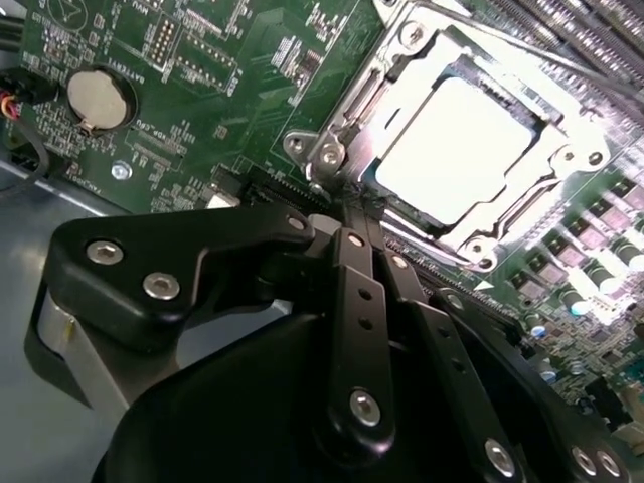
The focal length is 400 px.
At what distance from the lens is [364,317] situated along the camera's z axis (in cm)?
8.2

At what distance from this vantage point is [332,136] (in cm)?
13.9

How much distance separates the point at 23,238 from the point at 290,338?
110mm

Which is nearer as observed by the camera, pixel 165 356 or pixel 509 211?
pixel 165 356

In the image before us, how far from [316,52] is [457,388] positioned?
0.109m

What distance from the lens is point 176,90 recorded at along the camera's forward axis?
13.9 cm

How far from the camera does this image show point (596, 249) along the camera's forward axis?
162mm

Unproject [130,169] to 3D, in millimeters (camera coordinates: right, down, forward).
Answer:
(-74, -27, 154)

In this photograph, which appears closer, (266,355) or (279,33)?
(266,355)

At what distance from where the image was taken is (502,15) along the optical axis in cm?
12.1

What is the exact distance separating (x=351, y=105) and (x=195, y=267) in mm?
82

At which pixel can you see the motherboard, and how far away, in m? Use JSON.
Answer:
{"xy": [232, 91], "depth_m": 0.138}

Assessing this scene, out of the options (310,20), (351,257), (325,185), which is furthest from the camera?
(325,185)

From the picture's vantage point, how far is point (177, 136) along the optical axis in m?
0.147

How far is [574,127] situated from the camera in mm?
137

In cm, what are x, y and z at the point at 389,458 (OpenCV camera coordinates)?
(1.1, 3.5, 6.4)

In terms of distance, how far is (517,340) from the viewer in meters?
0.179

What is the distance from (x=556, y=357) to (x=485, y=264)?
7.2 centimetres
